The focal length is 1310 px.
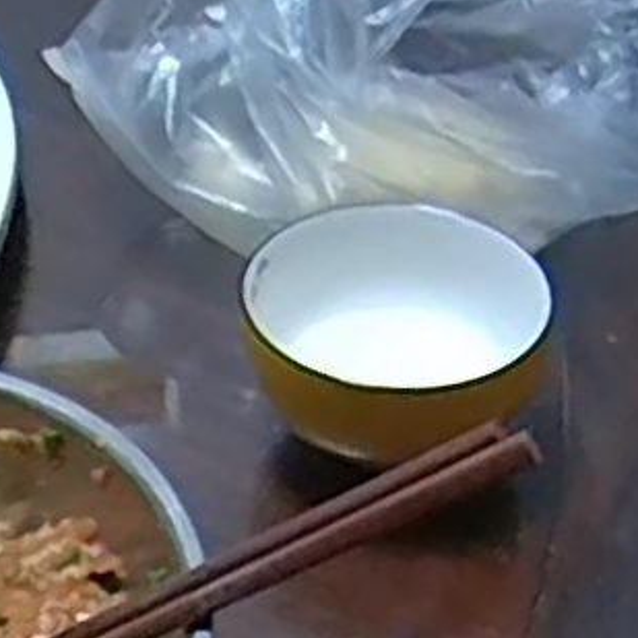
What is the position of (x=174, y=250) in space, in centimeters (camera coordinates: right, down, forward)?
(-7.0, -3.3, 64.4)

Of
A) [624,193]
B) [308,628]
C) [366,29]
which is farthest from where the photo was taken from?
[624,193]

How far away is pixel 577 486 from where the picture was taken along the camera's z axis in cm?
50.5

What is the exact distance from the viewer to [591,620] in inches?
17.82

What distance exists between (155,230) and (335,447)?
20.7 centimetres

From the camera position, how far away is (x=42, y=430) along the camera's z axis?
16.01 inches

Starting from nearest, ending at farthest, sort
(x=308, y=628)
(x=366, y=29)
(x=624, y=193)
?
1. (x=308, y=628)
2. (x=366, y=29)
3. (x=624, y=193)

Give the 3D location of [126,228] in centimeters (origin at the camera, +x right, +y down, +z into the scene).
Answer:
(-9.4, -4.4, 65.2)

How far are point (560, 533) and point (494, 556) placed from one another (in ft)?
0.09

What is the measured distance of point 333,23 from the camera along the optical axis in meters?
0.54

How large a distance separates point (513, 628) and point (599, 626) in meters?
0.03

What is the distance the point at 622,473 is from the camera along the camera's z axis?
0.51m

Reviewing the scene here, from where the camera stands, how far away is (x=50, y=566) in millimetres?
407

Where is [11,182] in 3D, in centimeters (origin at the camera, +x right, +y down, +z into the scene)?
(-13.7, -6.1, 59.6)

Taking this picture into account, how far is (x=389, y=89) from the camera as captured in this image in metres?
0.54

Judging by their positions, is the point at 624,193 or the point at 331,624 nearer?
the point at 331,624

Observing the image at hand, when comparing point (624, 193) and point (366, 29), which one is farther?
point (624, 193)

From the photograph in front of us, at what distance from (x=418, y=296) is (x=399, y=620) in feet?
0.47

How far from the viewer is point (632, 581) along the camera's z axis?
1.537 feet

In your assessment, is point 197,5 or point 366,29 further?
point 197,5

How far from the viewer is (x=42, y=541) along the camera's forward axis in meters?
0.41

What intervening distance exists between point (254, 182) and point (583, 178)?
0.15 metres

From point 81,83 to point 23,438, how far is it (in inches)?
9.27
